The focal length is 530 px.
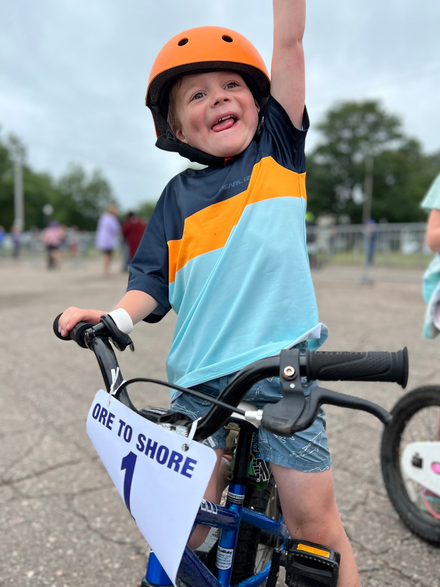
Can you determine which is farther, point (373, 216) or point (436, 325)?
point (373, 216)

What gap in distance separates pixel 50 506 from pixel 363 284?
34.9ft

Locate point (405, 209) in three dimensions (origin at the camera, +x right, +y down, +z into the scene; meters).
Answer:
(18.07, -8.20, 51.86)

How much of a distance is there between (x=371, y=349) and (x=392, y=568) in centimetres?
380

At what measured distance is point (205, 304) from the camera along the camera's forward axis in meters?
1.52

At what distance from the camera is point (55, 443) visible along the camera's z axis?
3.51 meters

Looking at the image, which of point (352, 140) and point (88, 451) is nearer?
point (88, 451)

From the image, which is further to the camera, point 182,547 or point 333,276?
point 333,276

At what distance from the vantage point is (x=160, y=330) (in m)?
7.09

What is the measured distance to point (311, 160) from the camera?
5588cm

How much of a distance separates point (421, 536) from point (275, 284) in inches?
64.1

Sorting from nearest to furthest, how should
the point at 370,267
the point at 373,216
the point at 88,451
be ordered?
the point at 88,451 < the point at 370,267 < the point at 373,216

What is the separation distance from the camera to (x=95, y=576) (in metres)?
2.20

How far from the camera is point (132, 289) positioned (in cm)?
165

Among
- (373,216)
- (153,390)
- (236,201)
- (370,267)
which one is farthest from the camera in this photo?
(373,216)

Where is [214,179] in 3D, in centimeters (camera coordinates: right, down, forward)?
(-2, -35, 163)

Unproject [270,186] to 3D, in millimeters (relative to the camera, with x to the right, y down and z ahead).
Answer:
(147, -313, 1551)

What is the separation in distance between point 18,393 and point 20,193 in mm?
32502

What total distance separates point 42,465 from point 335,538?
2247 millimetres

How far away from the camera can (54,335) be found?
6.71m

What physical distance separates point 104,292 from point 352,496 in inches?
335

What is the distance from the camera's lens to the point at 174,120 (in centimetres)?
177

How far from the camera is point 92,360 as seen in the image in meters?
5.68
